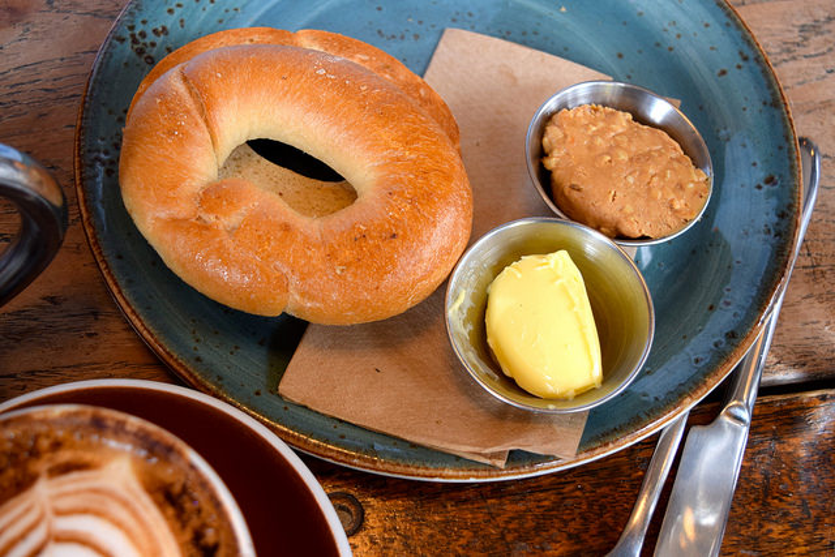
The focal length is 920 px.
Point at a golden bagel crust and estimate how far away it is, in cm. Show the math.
Location: (257, 221)
Opposite edges: (124, 129), (466, 241)
Size in the image = √((466 − 124)² + (241 − 129)²) = 360 px
Physical size ≈ 10.6 cm
Depth = focal length × physical size / size in the image = 920 × 10.6 / 360 = 27.1 cm
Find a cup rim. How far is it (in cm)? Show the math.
Location: (561, 402)
Opposite edges: (454, 269), (645, 363)
Size in the image = √((645 − 454)² + (363 − 269)²) = 213 px
Physical size ≈ 6.1 cm
Depth = focal length × physical size / size in the image = 920 × 6.1 / 213 = 26.3 cm
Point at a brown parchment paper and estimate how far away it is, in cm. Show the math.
Location: (416, 338)
Opposite edges: (409, 440), (514, 45)
Size in the image = √((514 − 409)² + (440 − 45)²) = 409 px
Physical size ≈ 12.6 cm
Depth = focal length × physical size / size in the image = 920 × 12.6 / 409 = 28.3 cm
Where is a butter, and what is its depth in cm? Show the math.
Location: (544, 326)
Opposite edges: (522, 257), (566, 398)
Size in the image = √((566 − 522)² + (398 − 257)²) = 148 px
Physical size ≈ 4.4 cm
Depth = focal length × physical size / size in the image = 920 × 4.4 / 148 = 27.4 cm
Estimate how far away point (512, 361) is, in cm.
27.3
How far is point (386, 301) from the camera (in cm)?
27.1
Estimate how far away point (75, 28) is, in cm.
32.7
